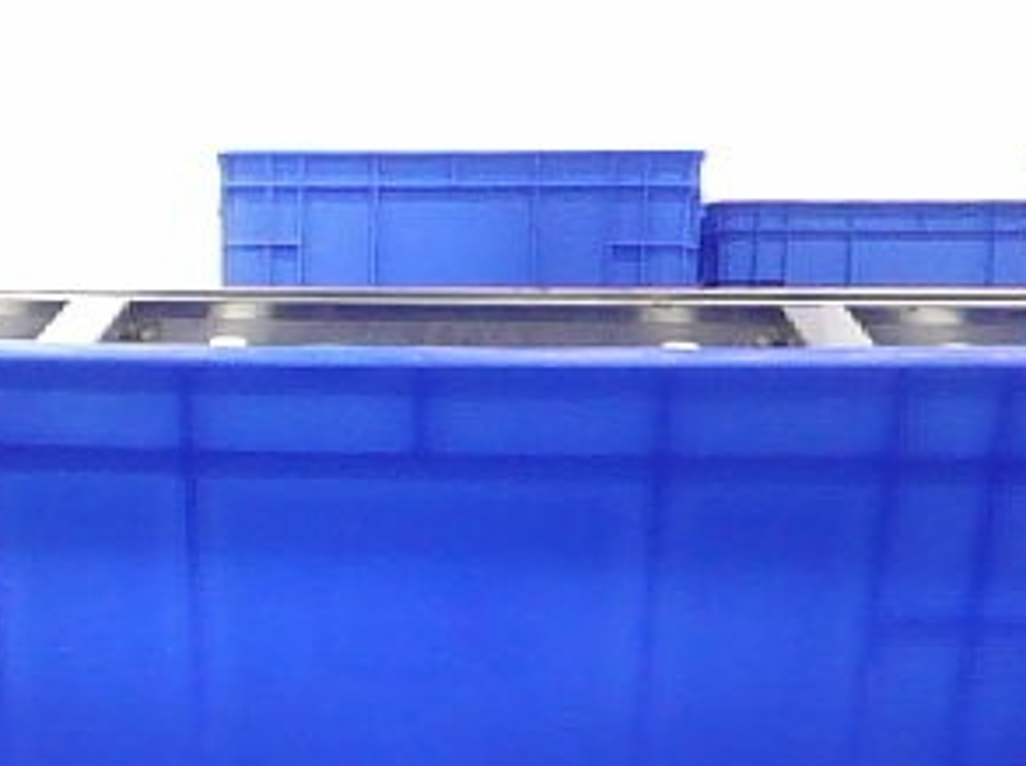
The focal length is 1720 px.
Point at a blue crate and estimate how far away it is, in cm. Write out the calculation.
Position in the image: (309, 222)
Opposite edges: (222, 218), (698, 218)
Apparent span = 698 - 222 = 476 px
Physical span ≈ 42.0 cm
Distance = focal length × physical span / apparent span = 1720 × 42.0 / 476 = 151.8 cm
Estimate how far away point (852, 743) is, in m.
0.525
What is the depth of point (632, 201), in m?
1.517
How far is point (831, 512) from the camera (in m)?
0.500
